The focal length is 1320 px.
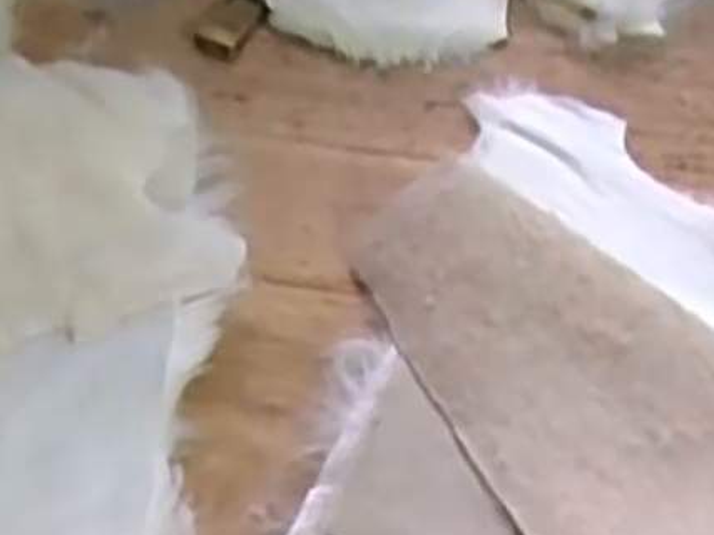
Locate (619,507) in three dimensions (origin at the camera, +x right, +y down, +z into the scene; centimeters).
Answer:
(9.4, 8.6, 47.3)

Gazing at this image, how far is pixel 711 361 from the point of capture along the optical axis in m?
0.509

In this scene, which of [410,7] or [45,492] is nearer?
[45,492]

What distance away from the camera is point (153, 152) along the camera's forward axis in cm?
55.8

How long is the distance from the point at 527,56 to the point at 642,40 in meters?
0.061

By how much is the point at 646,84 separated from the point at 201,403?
308 millimetres

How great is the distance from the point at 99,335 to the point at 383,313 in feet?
0.381

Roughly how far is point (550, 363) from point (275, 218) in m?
0.143

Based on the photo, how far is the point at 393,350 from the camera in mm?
523

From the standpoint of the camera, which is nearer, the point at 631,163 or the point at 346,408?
the point at 346,408

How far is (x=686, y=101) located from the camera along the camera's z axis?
68.3 cm

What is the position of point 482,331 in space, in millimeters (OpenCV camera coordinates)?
(49, 25, 517)

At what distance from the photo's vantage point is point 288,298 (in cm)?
55.2

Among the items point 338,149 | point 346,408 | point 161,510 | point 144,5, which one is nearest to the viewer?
point 161,510

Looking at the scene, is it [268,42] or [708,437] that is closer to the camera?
[708,437]

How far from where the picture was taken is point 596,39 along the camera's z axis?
69.1 cm

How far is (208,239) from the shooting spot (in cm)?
53.9

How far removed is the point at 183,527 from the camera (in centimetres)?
45.8

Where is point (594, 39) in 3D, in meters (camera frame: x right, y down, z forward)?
(0.122, -0.117, 0.692)

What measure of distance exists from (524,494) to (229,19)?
314mm

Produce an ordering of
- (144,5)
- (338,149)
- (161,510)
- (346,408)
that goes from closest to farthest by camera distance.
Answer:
(161,510), (346,408), (338,149), (144,5)

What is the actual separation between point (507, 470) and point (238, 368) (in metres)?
0.116

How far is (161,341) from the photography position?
49.9cm
